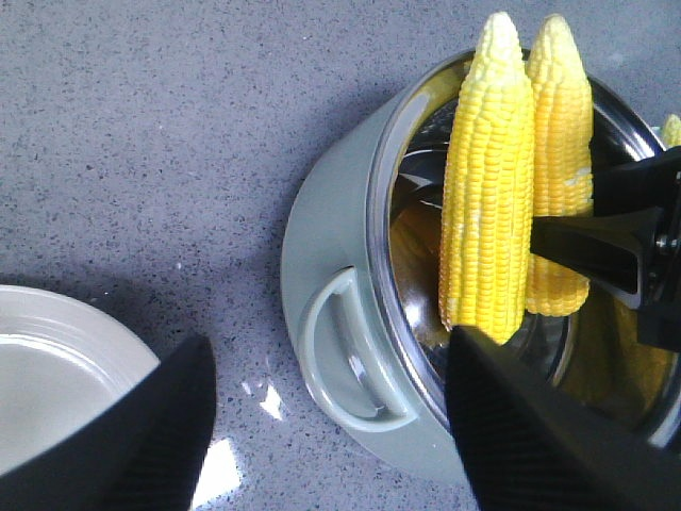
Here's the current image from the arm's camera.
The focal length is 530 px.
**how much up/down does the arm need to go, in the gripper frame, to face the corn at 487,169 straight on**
0.4 centimeters up.

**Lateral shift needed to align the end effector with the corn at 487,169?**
8.3 centimeters to the right.

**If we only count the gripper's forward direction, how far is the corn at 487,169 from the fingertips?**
Roughly 15.6 centimeters.

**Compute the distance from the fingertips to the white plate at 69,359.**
Roughly 21.1 centimeters.

